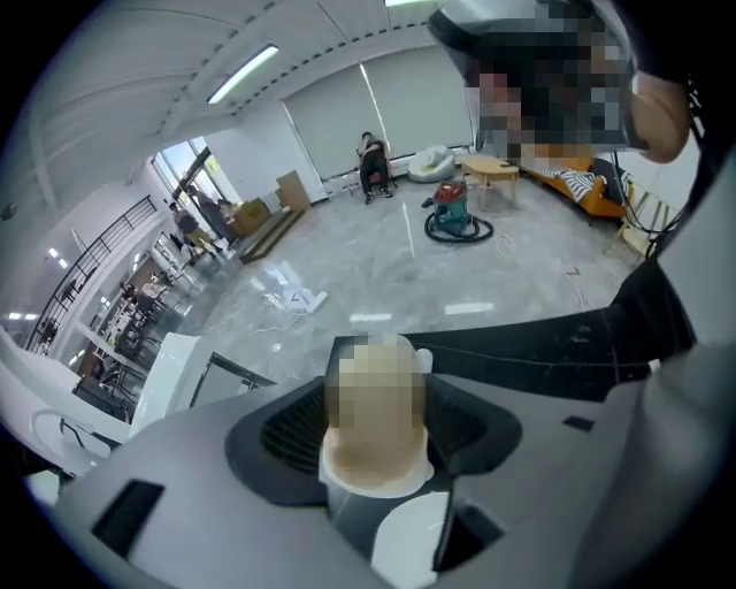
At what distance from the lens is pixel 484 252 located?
1.259 meters

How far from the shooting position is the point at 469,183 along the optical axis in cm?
218.4

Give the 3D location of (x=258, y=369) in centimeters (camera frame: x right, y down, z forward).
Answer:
(-95.0, 65.8, 124.7)

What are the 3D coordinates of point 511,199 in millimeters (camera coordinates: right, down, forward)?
(1728, -1142, 1633)

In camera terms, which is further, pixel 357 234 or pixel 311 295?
pixel 357 234

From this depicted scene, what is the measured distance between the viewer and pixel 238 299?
2146 mm

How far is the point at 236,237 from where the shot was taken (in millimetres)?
3620

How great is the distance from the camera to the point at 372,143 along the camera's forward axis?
262.4cm

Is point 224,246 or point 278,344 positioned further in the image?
point 224,246

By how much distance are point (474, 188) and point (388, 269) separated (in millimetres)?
1940

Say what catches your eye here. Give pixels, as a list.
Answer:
- soap (370,408)

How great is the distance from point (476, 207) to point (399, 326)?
1.704m

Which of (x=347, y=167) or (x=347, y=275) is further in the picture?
(x=347, y=167)

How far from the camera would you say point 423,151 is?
2.633 meters

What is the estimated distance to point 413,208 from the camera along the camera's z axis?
2154 millimetres

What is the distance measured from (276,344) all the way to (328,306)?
1.862 feet

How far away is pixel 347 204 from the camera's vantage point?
312.4 cm

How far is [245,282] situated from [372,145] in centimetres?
322.9
